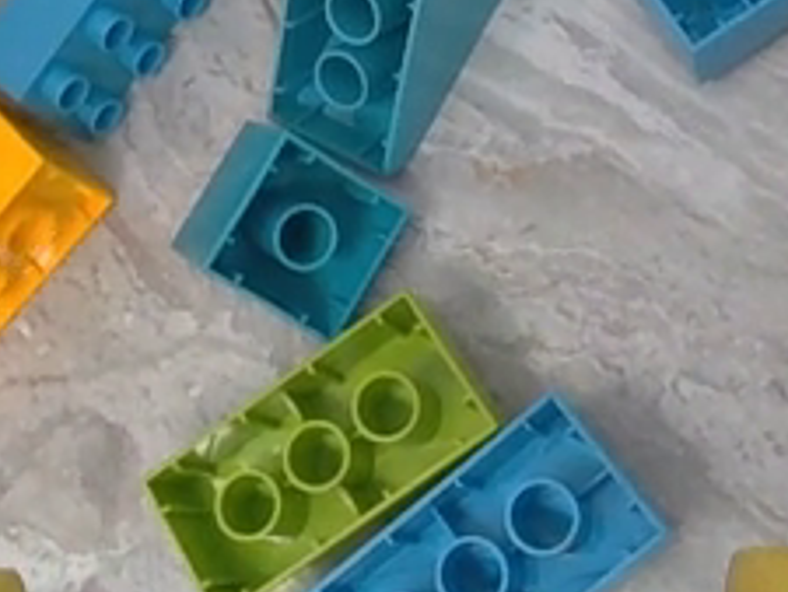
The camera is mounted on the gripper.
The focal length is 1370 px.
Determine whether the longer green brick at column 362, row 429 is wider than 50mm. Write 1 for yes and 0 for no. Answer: 0
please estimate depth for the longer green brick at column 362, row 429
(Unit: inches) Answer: Around 9.9in
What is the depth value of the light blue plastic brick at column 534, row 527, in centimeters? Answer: Around 24.4cm
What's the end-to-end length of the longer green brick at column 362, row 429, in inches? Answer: Around 2.5in
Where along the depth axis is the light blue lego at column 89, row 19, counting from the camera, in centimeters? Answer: Around 28.9cm
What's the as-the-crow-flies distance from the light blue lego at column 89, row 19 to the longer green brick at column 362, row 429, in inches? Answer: Around 4.1in
